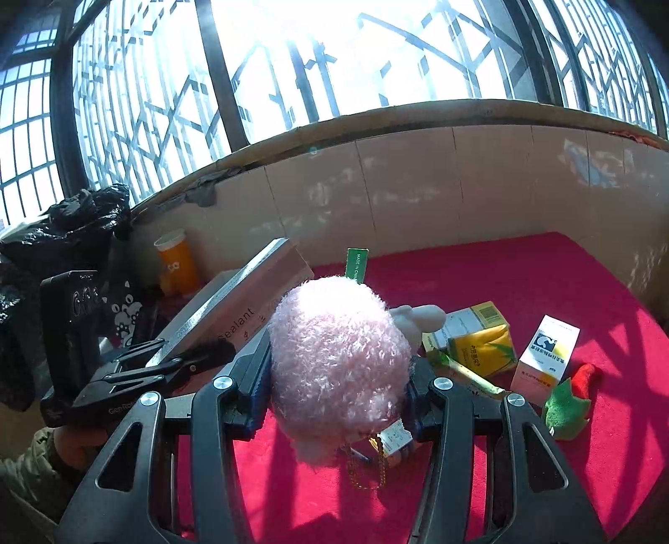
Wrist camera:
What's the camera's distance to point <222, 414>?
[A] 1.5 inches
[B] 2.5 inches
[B]
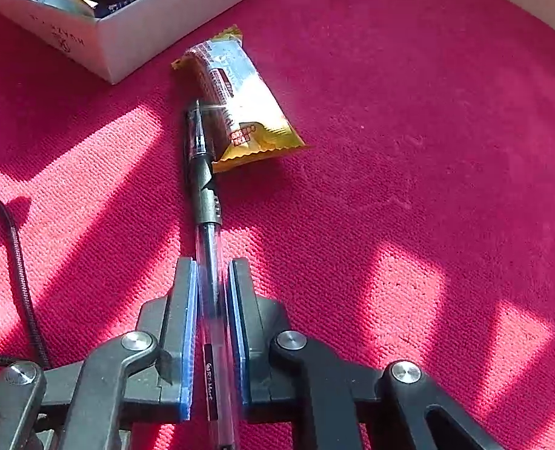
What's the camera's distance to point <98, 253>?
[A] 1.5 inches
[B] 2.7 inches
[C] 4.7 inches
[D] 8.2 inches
[C]
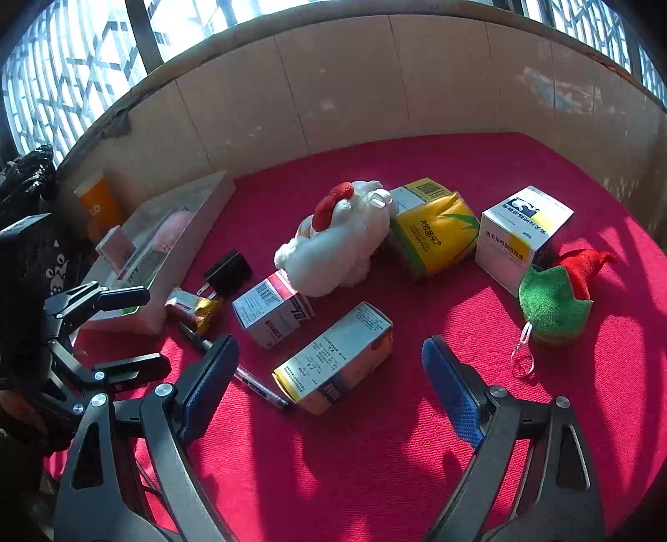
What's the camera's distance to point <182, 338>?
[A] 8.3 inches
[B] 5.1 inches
[A]
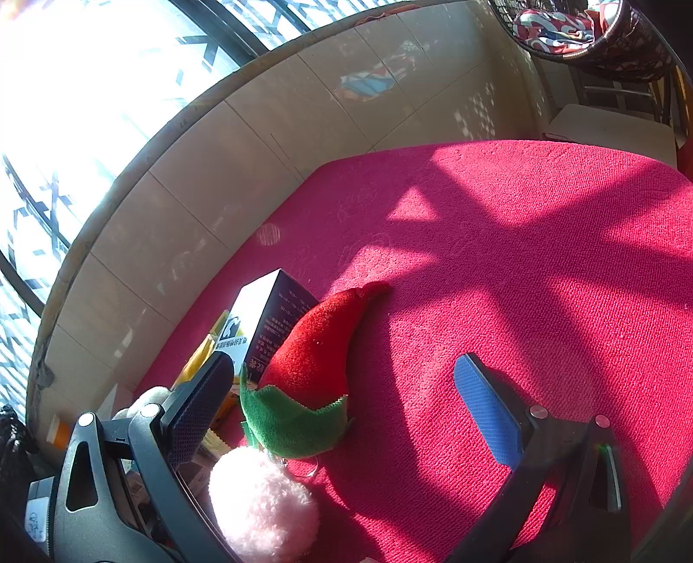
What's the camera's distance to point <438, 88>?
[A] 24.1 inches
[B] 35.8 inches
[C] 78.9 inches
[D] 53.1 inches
[A]
